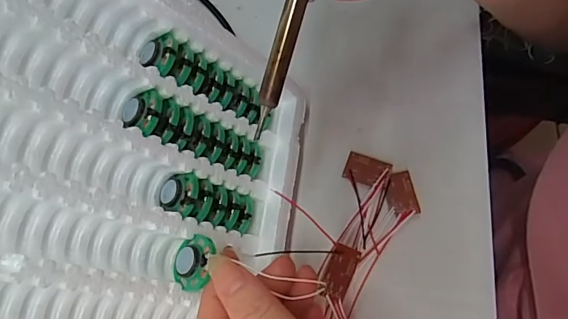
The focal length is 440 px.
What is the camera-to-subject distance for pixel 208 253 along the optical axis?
0.697ft

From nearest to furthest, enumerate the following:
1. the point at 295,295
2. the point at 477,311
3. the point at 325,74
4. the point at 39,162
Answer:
1. the point at 39,162
2. the point at 295,295
3. the point at 477,311
4. the point at 325,74

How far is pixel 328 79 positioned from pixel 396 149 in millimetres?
69

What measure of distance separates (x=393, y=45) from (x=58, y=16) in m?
0.230

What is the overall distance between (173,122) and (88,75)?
45 millimetres

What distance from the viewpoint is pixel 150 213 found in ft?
0.671

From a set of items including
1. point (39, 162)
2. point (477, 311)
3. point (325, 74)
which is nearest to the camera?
point (39, 162)

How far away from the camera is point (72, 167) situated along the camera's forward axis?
0.657ft

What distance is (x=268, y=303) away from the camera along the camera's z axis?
0.188m

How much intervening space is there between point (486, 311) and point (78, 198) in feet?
0.786

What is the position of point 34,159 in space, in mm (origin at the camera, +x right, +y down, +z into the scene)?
(-110, 0, 187)

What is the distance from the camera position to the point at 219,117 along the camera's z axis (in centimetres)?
24.3

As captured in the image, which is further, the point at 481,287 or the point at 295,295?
the point at 481,287

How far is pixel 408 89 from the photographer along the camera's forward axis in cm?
32.1

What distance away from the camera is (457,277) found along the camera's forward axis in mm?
276

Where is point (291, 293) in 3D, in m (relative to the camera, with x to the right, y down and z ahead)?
(0.003, 0.066, 0.214)

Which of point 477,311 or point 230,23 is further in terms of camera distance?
point 230,23

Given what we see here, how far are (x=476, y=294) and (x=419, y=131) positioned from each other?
0.361 ft

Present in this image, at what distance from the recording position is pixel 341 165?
29.3cm

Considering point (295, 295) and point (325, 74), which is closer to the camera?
point (295, 295)

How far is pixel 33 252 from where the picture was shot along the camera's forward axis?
0.593 ft

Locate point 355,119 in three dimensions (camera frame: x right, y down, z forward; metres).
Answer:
(0.050, -0.028, 0.309)

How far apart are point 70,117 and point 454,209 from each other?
9.15 inches
